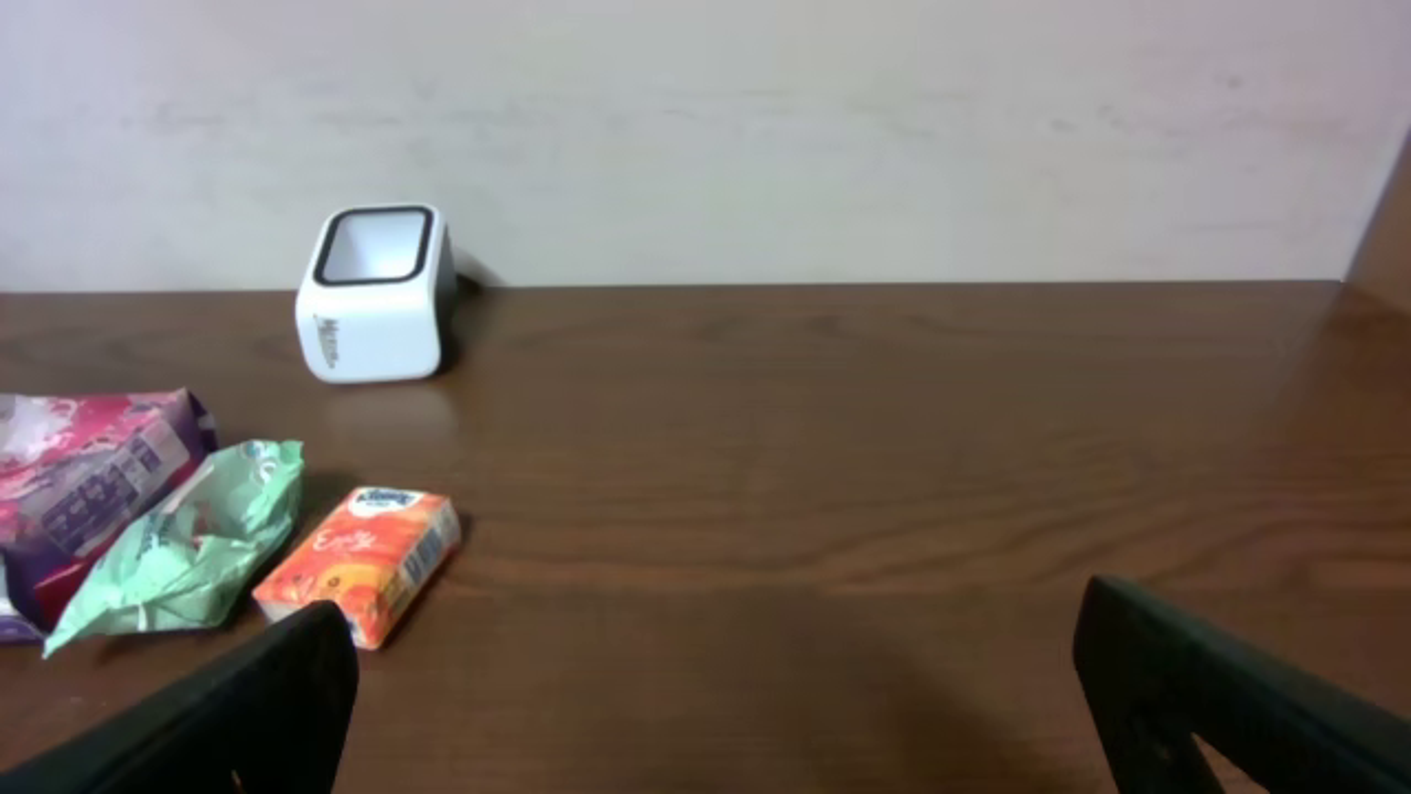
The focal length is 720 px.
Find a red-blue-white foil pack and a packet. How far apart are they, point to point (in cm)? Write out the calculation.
Red-blue-white foil pack: at (100, 451), depth ≈ 32.0 cm
Packet: at (164, 585), depth ≈ 27.9 cm
Difference in the image plane ≈ 7.8 cm
Depth difference = 32.0 − 27.9 = 4.1 cm
Straight-line distance = √(difference in the image plane² + depth difference²) = √(7.8² + 4.1²) = 8.8 cm
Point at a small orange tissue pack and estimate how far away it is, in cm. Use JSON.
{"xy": [360, 565], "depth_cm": 29.5}
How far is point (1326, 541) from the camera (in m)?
0.342
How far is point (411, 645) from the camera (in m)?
0.299
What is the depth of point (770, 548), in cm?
34.4
